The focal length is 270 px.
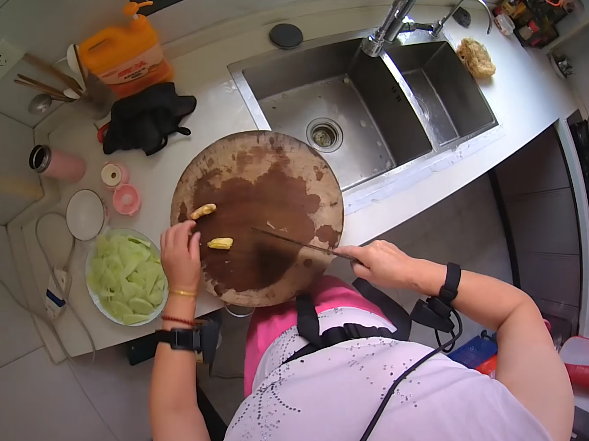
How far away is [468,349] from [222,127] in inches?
72.87

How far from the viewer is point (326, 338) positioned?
1.086 ft

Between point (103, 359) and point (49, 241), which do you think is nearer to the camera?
point (49, 241)

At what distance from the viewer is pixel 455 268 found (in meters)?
0.351

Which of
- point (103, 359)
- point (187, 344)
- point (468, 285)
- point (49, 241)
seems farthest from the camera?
point (103, 359)

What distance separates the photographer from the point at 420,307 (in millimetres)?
353

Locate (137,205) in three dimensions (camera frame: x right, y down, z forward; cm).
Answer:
(-32.4, -3.2, 49.3)

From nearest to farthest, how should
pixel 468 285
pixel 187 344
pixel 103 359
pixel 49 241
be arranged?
pixel 468 285 < pixel 187 344 < pixel 49 241 < pixel 103 359

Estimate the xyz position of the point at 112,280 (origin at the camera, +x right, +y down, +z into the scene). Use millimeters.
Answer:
(-352, 121, 432)

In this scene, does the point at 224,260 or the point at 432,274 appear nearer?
the point at 432,274

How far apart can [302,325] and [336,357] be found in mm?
81

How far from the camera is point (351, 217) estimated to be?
569mm

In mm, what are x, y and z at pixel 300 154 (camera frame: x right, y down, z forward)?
(14, -128, 521)

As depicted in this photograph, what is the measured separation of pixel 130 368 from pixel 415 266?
90.0 cm

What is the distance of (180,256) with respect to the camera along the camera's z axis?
1.295 ft

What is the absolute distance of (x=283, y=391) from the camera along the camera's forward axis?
0.813 ft

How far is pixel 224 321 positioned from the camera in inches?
48.72

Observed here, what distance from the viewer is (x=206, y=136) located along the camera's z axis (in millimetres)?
534

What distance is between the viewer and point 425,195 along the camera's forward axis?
1.961 feet

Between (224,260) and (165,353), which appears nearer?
(165,353)

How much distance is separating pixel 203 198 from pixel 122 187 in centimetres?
18.6

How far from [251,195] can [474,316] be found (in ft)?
1.448

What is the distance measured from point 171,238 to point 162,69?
36.5 centimetres
